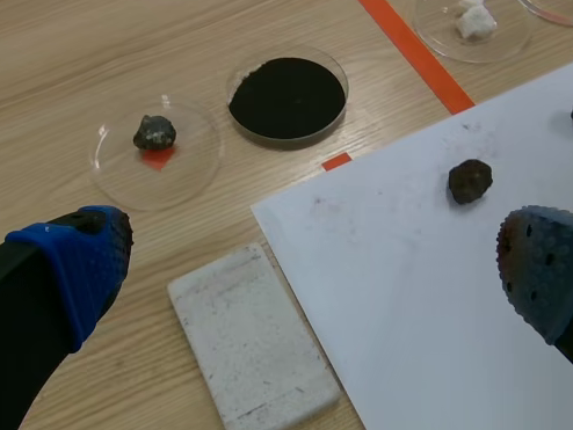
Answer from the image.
Q: distance from camera to the white paper sheet at column 447, row 318?
1: 134 mm
2: 262 mm
3: 69 mm
A: 2
Q: Where along the depth axis is the white block at column 252, row 343, counting from the camera?
1: 247 mm
2: 475 mm
A: 1
Q: Which of the spot at column 410, row 164 and the spot at column 469, row 308 is at the greater distance from the camera?
1: the spot at column 410, row 164
2: the spot at column 469, row 308
A: 1
